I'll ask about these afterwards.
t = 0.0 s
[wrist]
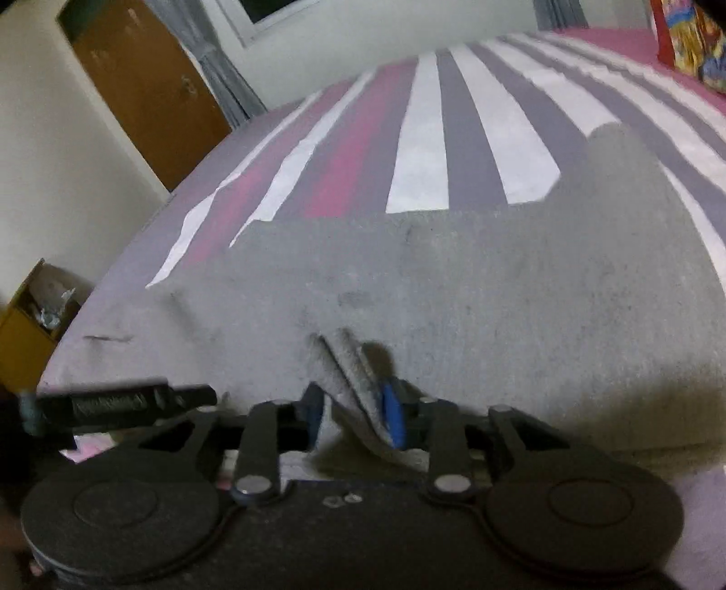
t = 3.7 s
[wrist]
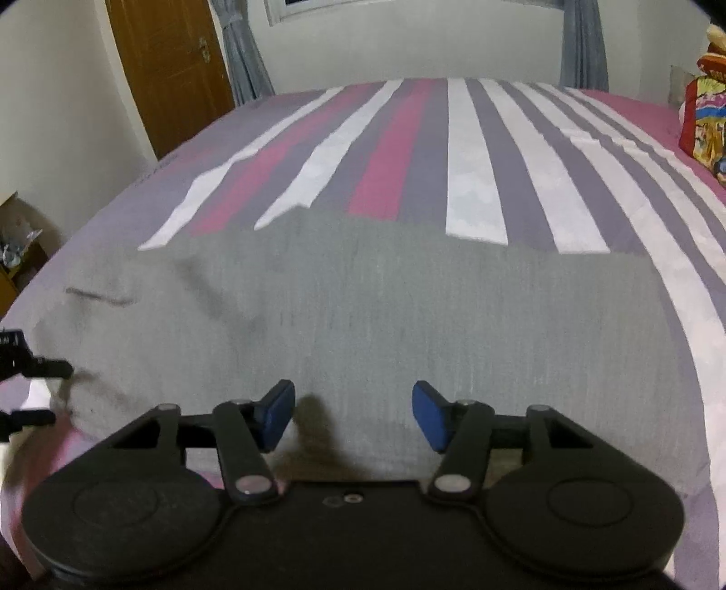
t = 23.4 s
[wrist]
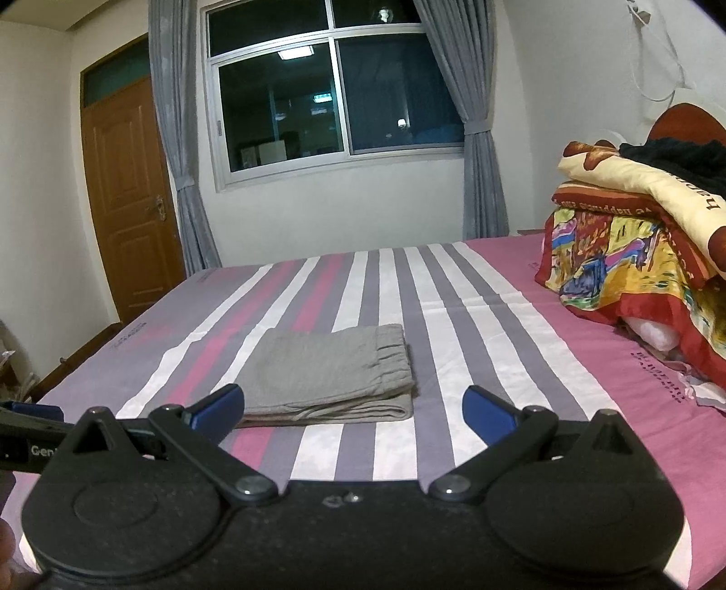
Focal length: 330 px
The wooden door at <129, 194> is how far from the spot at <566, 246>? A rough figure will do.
about 2.66 meters
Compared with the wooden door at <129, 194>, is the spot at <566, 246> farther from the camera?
no
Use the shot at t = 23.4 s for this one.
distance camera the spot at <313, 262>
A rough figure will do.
about 1.39 meters
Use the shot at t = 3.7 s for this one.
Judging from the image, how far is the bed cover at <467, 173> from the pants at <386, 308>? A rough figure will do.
about 0.23 meters
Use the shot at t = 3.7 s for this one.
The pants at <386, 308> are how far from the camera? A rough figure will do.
about 0.23 meters
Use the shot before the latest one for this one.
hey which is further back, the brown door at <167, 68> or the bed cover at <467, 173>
the brown door
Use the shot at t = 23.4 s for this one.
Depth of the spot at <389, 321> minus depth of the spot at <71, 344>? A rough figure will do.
about -1.11 meters
